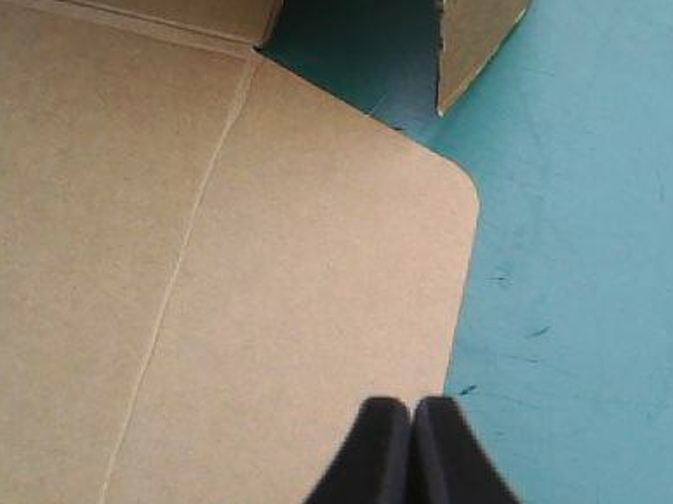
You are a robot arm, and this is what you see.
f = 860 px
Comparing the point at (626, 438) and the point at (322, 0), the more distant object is the point at (322, 0).
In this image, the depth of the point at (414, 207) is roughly 308mm.
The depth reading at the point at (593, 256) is 303mm.
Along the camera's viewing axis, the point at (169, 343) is 291mm out.
